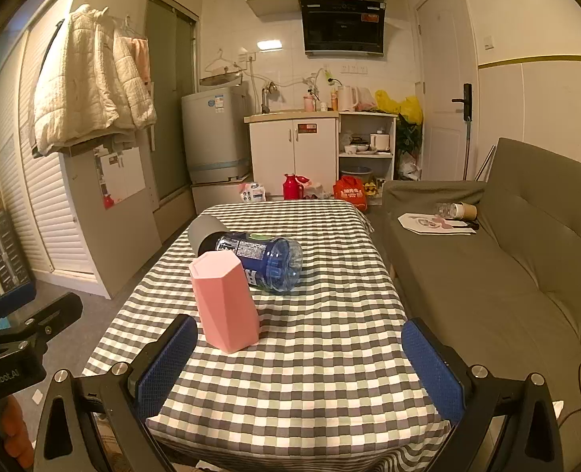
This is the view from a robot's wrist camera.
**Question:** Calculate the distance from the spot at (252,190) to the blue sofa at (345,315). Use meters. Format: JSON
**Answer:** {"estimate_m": null}

